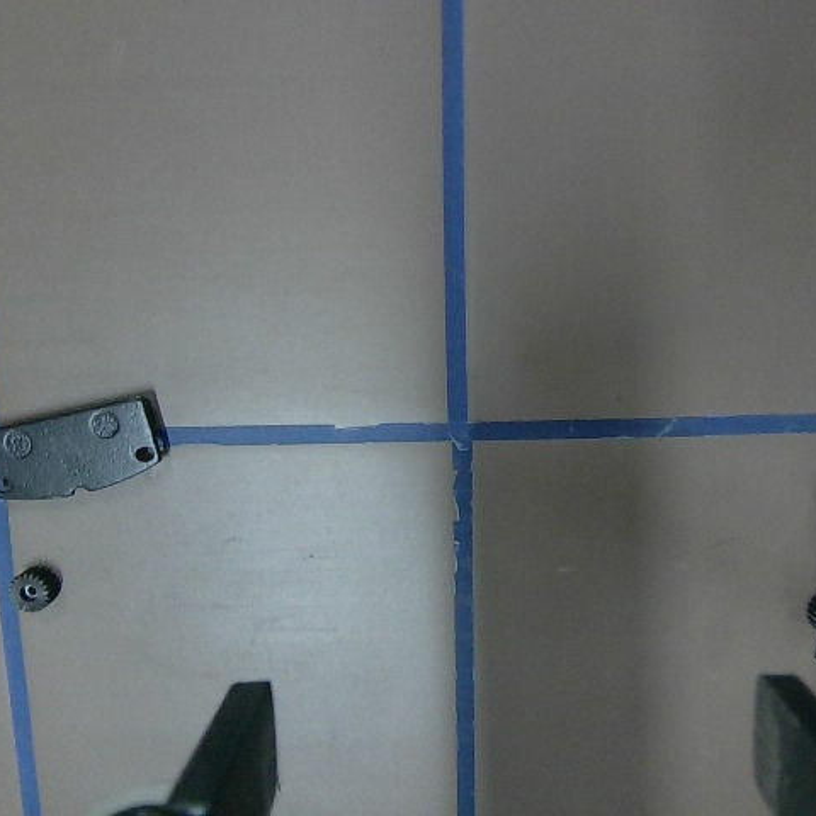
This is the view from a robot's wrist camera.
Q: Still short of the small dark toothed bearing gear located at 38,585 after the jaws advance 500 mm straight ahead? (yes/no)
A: no
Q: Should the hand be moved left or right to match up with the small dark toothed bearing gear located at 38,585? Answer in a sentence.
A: The lateral correction needed for the small dark toothed bearing gear located at 38,585 is to the left.
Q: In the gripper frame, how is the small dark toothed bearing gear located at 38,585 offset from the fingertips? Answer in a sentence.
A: In the end effector's own frame, reaching the small dark toothed bearing gear located at 38,585 takes a move of 224 mm left, 59 mm down and 236 mm forward.
